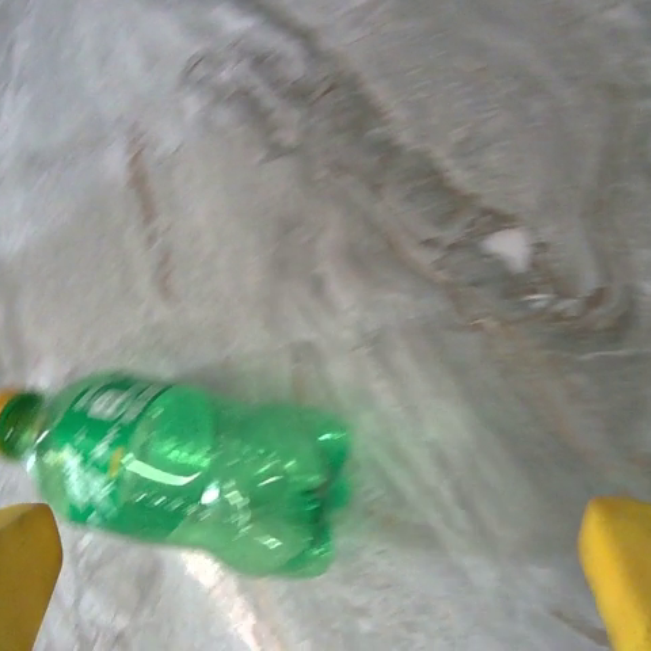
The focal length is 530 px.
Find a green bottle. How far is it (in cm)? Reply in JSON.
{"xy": [145, 460], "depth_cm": 18.1}
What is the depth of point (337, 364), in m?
0.234
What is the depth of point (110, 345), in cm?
26.9
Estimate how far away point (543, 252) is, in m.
0.226
